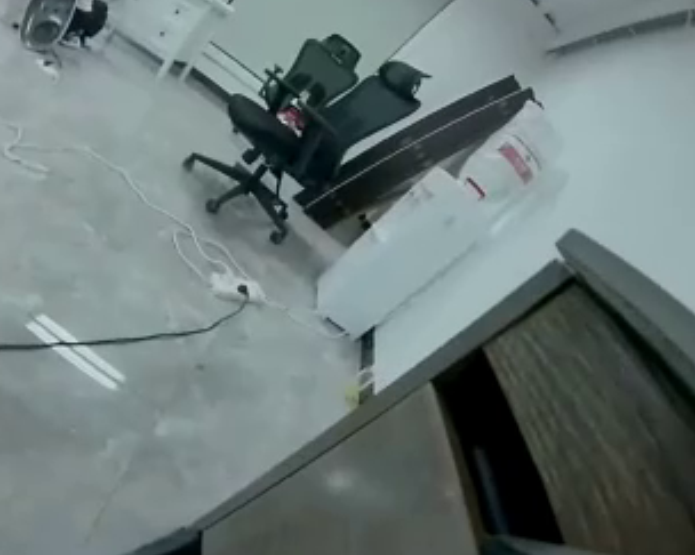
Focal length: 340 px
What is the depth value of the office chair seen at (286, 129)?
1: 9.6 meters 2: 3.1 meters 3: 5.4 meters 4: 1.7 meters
4
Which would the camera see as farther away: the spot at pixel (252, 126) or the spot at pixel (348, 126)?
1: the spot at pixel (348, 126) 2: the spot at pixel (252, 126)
1
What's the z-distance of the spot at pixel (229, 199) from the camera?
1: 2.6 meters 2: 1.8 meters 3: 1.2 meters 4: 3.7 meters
2
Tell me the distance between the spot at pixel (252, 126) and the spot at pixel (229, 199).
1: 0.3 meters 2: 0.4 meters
2
